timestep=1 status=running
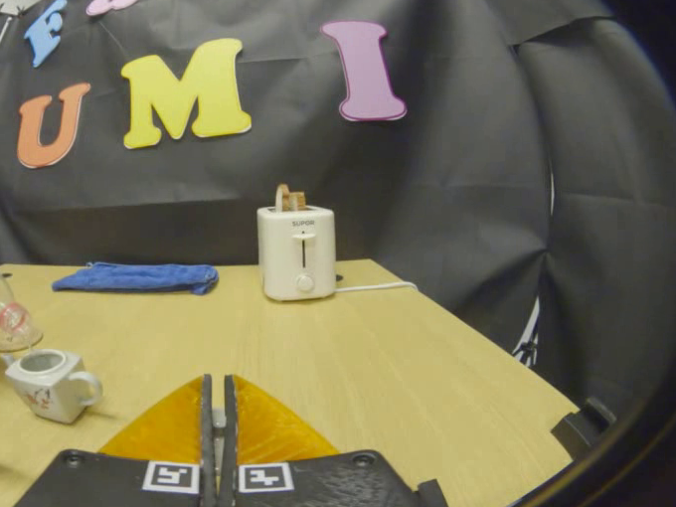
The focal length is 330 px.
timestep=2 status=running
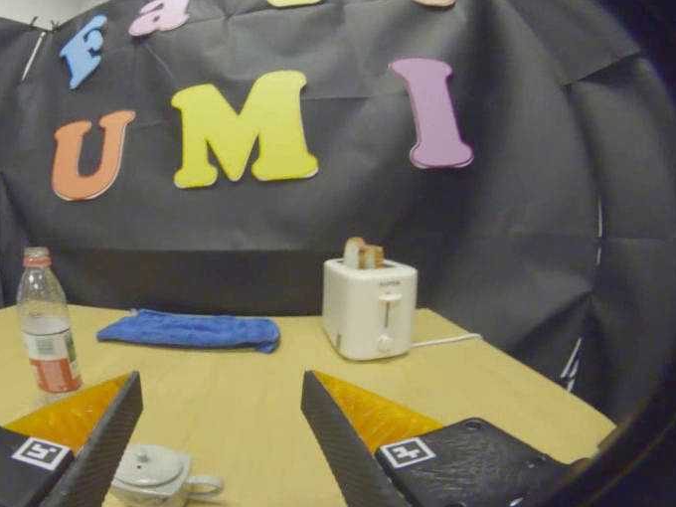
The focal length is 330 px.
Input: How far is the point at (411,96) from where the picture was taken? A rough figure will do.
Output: 63 cm
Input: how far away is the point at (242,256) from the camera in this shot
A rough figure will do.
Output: 69 cm
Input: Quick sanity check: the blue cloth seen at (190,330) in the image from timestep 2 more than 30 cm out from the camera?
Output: yes
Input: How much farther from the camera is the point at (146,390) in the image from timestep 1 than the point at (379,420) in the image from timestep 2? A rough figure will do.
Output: 13 cm
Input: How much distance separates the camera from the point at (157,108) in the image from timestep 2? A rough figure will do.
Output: 67 cm
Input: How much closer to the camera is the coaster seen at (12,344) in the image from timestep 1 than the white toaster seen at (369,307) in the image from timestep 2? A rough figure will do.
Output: 25 cm
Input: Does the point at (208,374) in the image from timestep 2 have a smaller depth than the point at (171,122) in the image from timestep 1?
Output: yes
